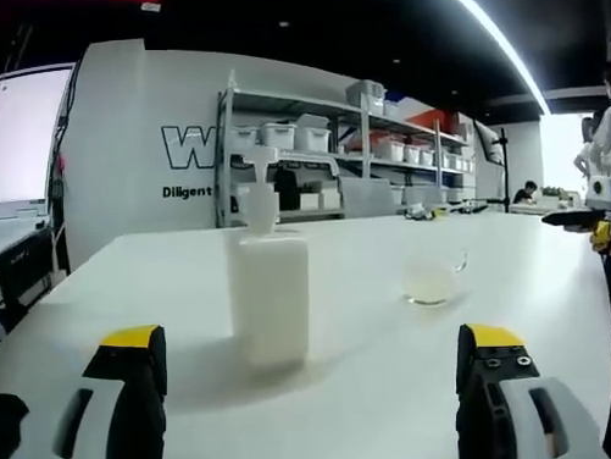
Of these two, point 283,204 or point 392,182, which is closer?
point 283,204

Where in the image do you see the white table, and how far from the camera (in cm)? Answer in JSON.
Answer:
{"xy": [377, 412], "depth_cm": 14.3}

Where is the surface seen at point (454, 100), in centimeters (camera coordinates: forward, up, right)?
(362.5, 230.3, 270.1)

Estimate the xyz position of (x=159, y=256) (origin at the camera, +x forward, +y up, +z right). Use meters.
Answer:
(0.560, -0.072, -0.364)

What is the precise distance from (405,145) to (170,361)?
3.369 m

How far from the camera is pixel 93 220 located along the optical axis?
1898mm

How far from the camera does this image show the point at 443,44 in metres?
2.200

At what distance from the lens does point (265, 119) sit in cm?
263.9

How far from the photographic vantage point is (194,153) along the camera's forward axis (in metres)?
2.413

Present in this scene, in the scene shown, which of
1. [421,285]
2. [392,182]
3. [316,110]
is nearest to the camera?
[421,285]

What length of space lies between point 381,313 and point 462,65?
155.03 inches

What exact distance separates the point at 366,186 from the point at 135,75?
8.637ft

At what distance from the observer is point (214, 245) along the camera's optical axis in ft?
2.315

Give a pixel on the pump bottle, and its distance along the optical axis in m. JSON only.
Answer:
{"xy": [268, 296], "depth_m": 0.189}

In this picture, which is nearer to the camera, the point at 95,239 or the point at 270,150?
the point at 270,150

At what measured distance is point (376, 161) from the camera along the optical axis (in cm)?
273.2

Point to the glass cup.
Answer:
(432,277)

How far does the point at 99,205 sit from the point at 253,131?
1747mm

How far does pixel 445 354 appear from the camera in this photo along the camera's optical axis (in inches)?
7.92

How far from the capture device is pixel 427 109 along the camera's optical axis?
3892mm
